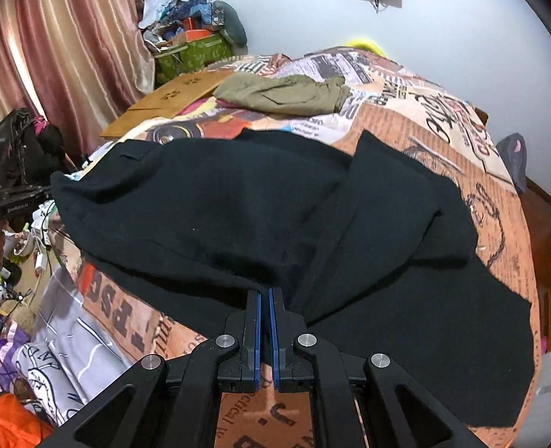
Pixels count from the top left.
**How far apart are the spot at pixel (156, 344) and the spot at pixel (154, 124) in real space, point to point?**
about 43.6 centimetres

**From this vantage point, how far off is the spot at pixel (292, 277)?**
about 14.4 centimetres

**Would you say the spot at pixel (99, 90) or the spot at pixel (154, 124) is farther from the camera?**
the spot at pixel (99, 90)

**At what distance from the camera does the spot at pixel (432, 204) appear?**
about 17.5 centimetres

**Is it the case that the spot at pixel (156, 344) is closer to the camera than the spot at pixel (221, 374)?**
nope

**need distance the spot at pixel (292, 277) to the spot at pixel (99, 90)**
about 184.2 centimetres

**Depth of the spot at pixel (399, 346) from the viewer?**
about 11.9 centimetres

